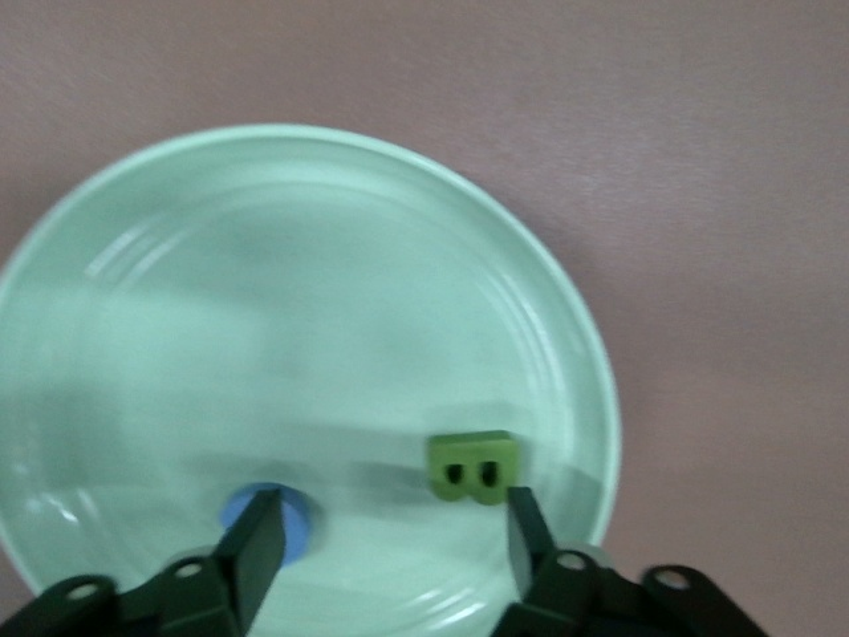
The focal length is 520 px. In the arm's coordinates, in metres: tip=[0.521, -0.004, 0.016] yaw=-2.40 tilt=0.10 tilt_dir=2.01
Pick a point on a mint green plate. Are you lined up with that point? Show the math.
Mint green plate: at (255, 304)
Spot straight below the gripper: (397, 479)
Error right in the picture ~ -0.045 m
Error up in the picture ~ 0.063 m
Picture right, in the arm's axes = (cos(yaw), sin(yaw)) = (cos(-2.40), sin(-2.40)) = (-0.737, -0.675)
Picture up, in the arm's axes = (-sin(yaw), cos(yaw)) = (0.675, -0.737)
Move = error right * picture right + error up * picture up = -0.045 * (-0.737, -0.675) + 0.063 * (0.675, -0.737) = (0.076, -0.016) m
New position = tip + move = (0.521, -0.004) + (0.076, -0.016) = (0.597, -0.020) m
Distance to move = sqrt(0.076**2 + (-0.016)**2) = 0.078 m
Lined up (within 0.02 m)? 0.078 >= 0.02, so no
